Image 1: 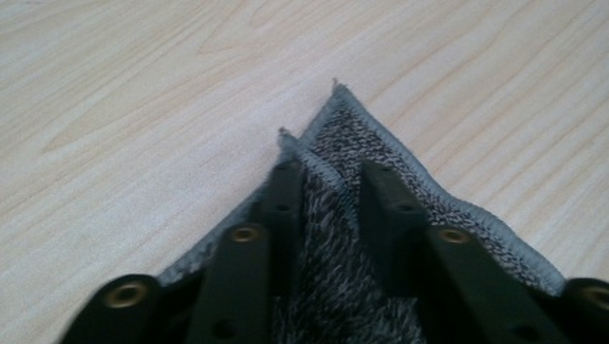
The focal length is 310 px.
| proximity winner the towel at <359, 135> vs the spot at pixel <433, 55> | the towel at <359, 135> |
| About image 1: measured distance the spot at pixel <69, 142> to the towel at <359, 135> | 115 mm |
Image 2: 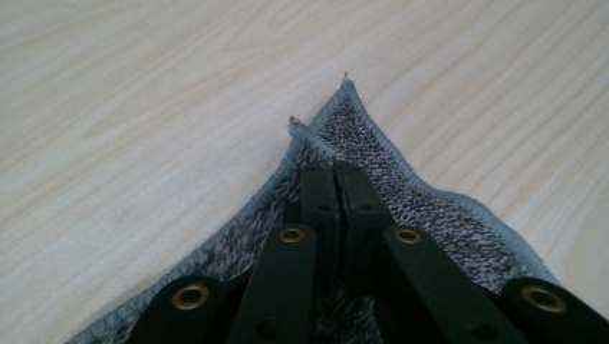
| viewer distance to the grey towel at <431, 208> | 108 mm |
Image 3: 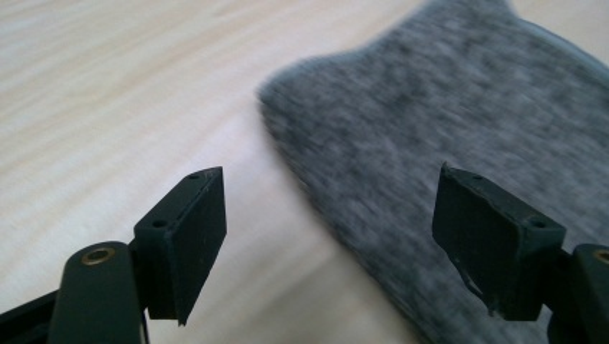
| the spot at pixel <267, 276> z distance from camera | 125 mm |
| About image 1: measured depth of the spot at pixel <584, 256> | 110 mm |
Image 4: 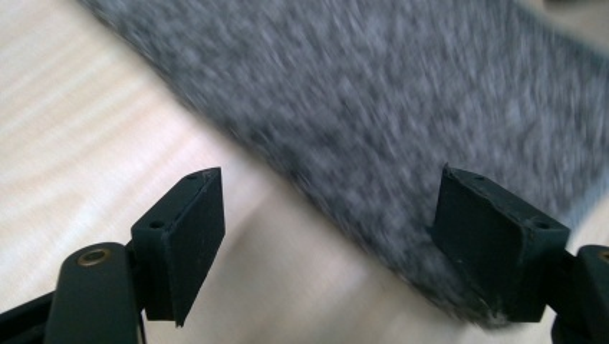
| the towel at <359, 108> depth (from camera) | 110 mm |
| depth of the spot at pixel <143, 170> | 121 mm |
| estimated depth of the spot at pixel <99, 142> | 125 mm |
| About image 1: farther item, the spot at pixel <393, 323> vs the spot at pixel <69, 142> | the spot at pixel <69, 142> |
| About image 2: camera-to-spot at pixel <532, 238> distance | 125 mm |
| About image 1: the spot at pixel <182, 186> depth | 119 mm |
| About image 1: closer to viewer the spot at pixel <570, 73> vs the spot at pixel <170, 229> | the spot at pixel <170, 229> |
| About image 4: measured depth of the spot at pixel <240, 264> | 110 mm |
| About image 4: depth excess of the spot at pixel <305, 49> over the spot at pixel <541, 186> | 31 mm |
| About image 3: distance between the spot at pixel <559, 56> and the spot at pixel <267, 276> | 193 mm |
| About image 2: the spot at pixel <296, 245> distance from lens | 68 mm |
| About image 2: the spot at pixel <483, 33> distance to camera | 162 mm |
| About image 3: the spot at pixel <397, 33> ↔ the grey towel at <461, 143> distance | 76 mm |
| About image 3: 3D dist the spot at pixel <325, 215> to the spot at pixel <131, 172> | 89 mm |
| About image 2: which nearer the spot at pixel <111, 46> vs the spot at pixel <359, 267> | the spot at pixel <359, 267> |
